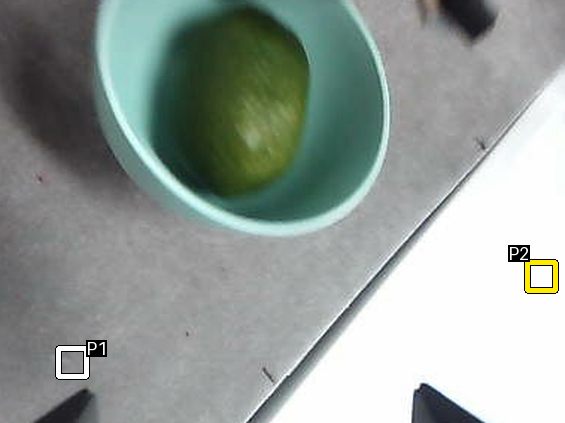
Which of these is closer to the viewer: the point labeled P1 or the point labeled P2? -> point labeled P1
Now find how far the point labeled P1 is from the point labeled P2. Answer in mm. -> 298
